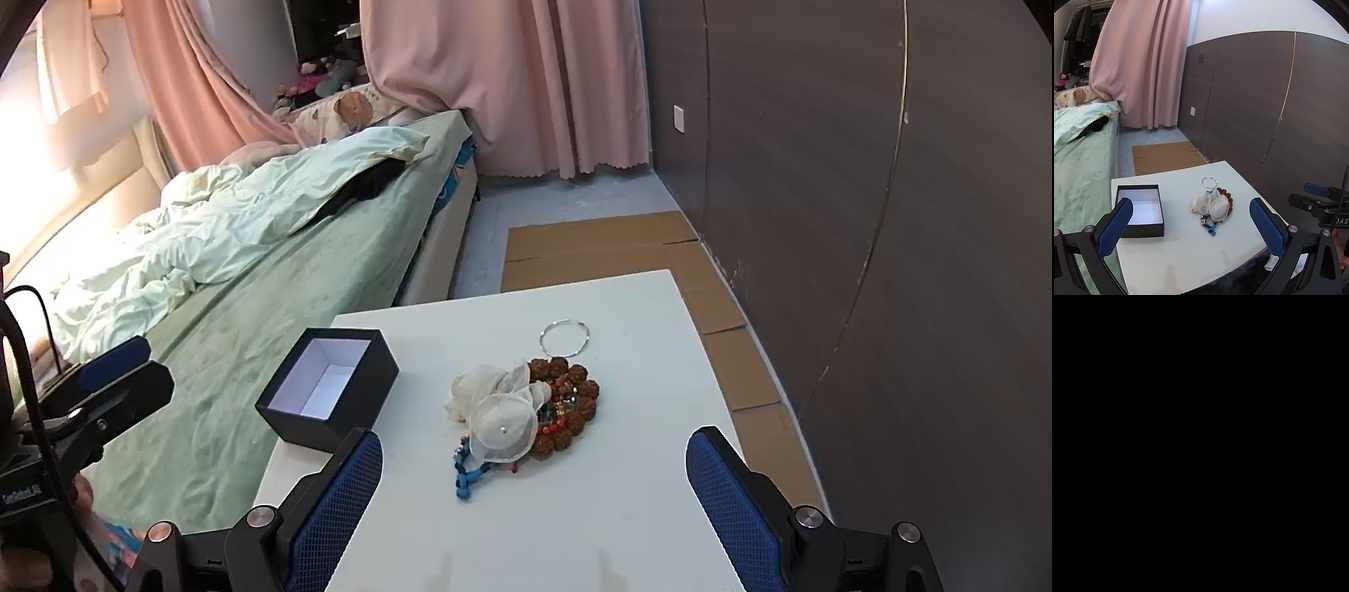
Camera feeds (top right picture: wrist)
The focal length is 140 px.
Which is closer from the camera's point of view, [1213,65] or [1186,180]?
[1186,180]

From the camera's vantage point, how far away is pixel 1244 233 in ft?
0.954

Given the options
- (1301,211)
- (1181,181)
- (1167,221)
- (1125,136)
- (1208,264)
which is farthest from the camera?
(1125,136)

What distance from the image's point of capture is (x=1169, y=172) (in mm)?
458

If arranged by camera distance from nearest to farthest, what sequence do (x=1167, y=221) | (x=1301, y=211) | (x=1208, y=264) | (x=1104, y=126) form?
(x=1208, y=264), (x=1167, y=221), (x=1301, y=211), (x=1104, y=126)

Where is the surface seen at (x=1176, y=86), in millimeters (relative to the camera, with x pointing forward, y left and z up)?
(1618, 297, 768)

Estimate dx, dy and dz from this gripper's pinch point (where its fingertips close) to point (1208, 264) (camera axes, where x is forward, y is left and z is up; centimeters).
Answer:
(8.3, -3.0, -19.3)

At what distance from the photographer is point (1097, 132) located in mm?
624

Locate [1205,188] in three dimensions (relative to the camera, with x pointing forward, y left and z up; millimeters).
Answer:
(420, -15, -128)

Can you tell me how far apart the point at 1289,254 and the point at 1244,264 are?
10.93 inches

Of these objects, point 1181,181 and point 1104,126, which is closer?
point 1181,181

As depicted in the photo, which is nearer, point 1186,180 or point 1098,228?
point 1098,228

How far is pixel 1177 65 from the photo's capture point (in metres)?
1.468

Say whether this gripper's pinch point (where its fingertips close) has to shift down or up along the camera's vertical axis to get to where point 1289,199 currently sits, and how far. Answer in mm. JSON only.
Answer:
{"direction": "down", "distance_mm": 25}

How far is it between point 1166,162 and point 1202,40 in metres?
1.380

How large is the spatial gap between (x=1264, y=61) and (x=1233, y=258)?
95.0 centimetres

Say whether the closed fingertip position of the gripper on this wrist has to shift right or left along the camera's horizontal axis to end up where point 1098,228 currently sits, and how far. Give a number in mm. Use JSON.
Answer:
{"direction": "left", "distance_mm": 49}

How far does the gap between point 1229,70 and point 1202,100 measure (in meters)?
0.473

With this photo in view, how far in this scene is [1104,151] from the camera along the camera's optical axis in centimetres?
49.4

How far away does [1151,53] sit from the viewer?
124.8 centimetres

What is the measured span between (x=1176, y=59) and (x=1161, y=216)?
1694mm

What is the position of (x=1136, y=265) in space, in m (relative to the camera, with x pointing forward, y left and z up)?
(0.174, 0.122, -0.228)

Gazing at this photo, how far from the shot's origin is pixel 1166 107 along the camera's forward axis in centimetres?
169.0

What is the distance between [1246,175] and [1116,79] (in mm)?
1591

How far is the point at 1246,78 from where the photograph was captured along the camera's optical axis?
0.836 metres

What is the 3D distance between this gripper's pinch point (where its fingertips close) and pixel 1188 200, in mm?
262

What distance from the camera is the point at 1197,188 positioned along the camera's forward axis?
0.413 m
